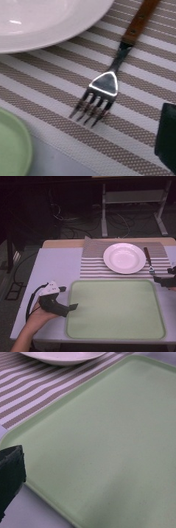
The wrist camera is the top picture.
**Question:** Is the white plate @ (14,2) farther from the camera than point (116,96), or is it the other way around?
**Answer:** the white plate @ (14,2)

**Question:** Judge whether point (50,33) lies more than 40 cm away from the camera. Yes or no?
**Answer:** no

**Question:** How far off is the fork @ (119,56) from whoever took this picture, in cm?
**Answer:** That's 23 cm.

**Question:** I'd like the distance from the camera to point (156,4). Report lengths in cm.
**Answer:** 27 cm, roughly.

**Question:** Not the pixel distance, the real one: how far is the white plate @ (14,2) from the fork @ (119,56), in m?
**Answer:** approx 0.13 m

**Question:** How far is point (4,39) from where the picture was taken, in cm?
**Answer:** I'd say 19 cm.

